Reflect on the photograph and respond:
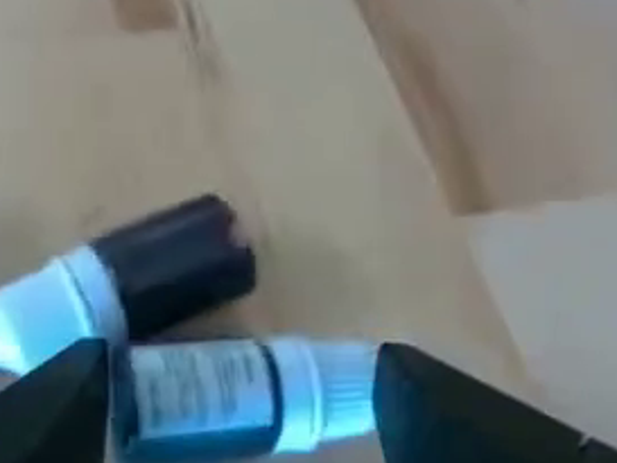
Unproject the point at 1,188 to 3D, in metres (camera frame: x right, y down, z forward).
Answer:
(-0.067, -0.010, 0.152)

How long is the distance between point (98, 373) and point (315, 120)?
11.3cm

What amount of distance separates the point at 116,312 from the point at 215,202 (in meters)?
0.033

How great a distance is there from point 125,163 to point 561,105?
0.124m

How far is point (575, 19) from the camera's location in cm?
24.2

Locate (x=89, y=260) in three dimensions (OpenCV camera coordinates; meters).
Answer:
(-0.040, 0.005, 0.129)

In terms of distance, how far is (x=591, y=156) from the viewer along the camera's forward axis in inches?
8.21

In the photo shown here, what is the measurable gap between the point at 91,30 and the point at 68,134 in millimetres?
35

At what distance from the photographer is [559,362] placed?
0.169 meters

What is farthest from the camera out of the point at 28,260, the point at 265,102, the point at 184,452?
the point at 265,102

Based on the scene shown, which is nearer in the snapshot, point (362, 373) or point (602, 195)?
point (362, 373)

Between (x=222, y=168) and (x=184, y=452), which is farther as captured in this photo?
(x=222, y=168)

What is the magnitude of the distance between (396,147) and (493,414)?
114 mm

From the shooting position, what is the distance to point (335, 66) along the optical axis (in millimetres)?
202

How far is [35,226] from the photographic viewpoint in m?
0.149

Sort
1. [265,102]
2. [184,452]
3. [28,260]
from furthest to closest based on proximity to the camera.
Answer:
[265,102] → [28,260] → [184,452]

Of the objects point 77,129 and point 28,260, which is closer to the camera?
point 28,260

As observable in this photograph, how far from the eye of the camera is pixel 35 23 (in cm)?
18.1

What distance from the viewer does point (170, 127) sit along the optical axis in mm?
175

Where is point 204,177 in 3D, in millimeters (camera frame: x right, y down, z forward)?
(-25, -13, 169)

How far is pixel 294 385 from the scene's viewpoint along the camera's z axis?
0.127 metres

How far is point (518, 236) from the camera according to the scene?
0.610 feet

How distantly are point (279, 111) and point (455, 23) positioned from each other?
7.1 centimetres
